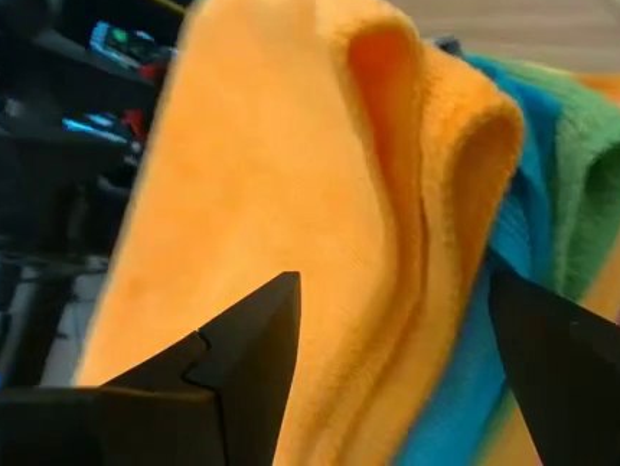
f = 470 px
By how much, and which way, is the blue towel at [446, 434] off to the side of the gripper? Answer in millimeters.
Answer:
12 millimeters right.
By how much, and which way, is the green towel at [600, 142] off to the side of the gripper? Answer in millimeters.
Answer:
40 millimeters right.
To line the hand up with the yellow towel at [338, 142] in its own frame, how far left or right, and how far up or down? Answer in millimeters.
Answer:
16 millimeters left, 28 millimeters up.
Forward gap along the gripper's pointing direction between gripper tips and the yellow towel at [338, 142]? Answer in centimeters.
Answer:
3.1 centimeters.
